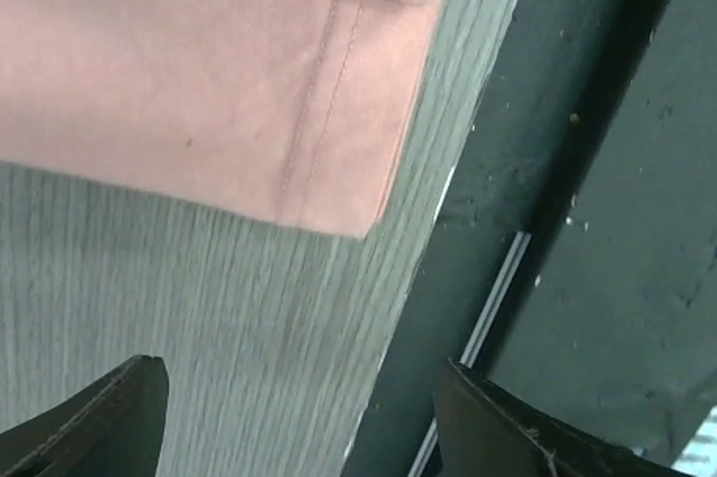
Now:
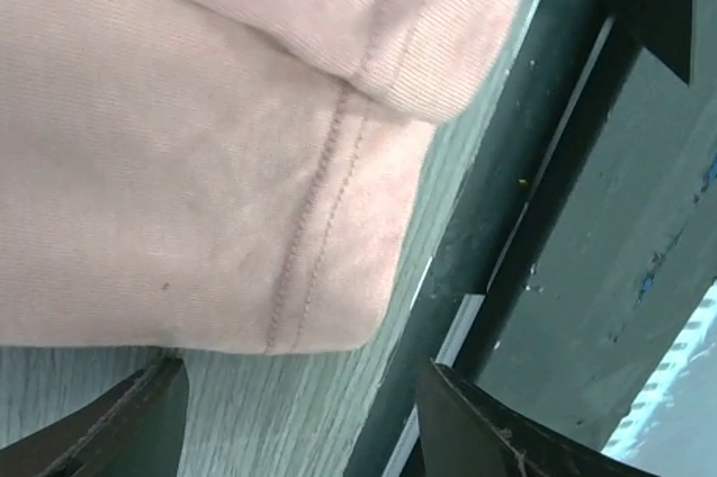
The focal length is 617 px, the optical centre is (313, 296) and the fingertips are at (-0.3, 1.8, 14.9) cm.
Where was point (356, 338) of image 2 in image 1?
[358, 219]
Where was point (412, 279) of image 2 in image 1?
[433, 188]
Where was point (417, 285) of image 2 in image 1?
[439, 196]
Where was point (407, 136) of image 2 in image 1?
[402, 26]
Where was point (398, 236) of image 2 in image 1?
[398, 125]
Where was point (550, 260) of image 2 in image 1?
[594, 193]
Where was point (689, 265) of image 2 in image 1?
out of view
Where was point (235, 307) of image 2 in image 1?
[249, 173]
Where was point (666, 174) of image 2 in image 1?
out of view
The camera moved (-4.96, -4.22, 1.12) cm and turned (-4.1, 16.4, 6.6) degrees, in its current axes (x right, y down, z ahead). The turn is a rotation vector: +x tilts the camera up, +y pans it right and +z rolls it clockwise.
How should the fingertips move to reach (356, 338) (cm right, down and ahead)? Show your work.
In image 1: (358, 219)
Lens distortion: small
With the camera's turn undone = (358, 219) rotated by (4.1, -16.4, -6.6) degrees = (167, 177)
Parallax in x = 167 - 356 = -189 px
Pixels from centre = 167 - 313 = -146 px
Depth = (focal length * move right - pixels from centre * move ahead) / parallax = (617 * (-4.96) - (-146) * 1.12) / (-189) = (-3060.32 - (-163.52)) / (-189) = -2896.8 / (-189) = 15.3 cm
Right of the camera = (x - centre x) * depth / focal length = (356 - 313) * 15.3 / 617 = 1.1 cm
Down from the camera = (y - centre y) * depth / focal length = (338 - 296) * 15.3 / 617 = 1.0 cm
Offset = (right, down, depth) - fingertips = (1.1, 1.0, 15.3) - (-0.3, 1.8, 14.9) = (1.4, -0.8, 0.4) cm
Would closing now pinch that exact spot? maybe
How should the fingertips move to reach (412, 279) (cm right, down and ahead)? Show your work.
In image 1: (433, 188)
Lens distortion: small
With the camera's turn undone = (433, 188) rotated by (4.1, -16.4, -6.6) degrees = (240, 140)
Parallax in x = 240 - 412 = -172 px
Pixels from centre = 240 - 313 = -73 px
Depth = (focal length * move right - pixels from centre * move ahead) / parallax = (617 * (-4.96) - (-73) * 1.12) / (-172) = (-3060.32 - (-81.76)) / (-172) = -2978.56 / (-172) = 17.3 cm
Right of the camera = (x - centre x) * depth / focal length = (412 - 313) * 17.3 / 617 = 2.8 cm
Down from the camera = (y - centre y) * depth / focal length = (279 - 296) * 17.3 / 617 = -0.5 cm
Offset = (right, down, depth) - fingertips = (2.8, -0.5, 17.3) - (-0.3, 1.8, 14.9) = (3.1, -2.3, 2.4) cm
Would closing now pinch that exact spot? no
